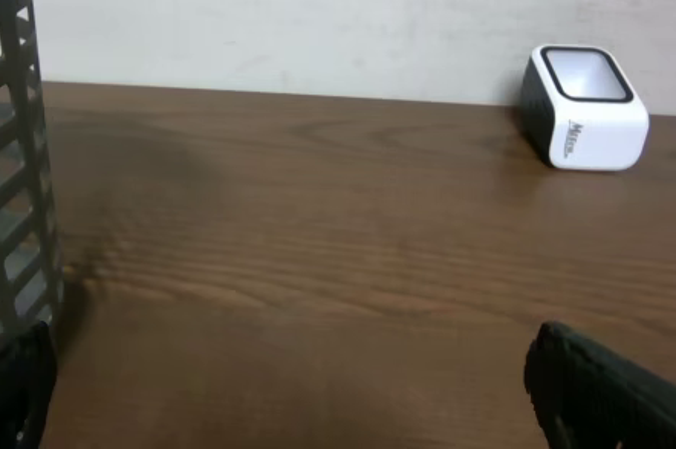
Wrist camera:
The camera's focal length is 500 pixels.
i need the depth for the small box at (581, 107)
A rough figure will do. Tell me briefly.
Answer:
Somewhere near 17 inches.
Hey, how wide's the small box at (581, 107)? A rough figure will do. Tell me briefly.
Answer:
Close to 5 inches.
